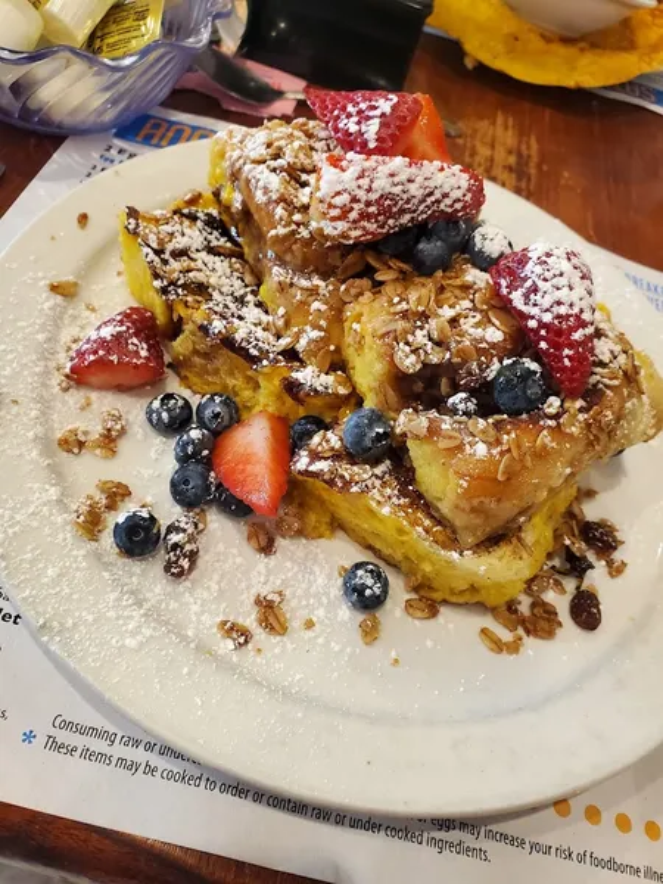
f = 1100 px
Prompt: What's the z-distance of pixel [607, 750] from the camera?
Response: about 265 millimetres

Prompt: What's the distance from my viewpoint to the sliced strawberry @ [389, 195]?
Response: about 291 millimetres

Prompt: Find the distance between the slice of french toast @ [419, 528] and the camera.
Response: about 284 millimetres

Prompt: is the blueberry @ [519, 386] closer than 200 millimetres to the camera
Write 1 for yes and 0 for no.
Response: 0

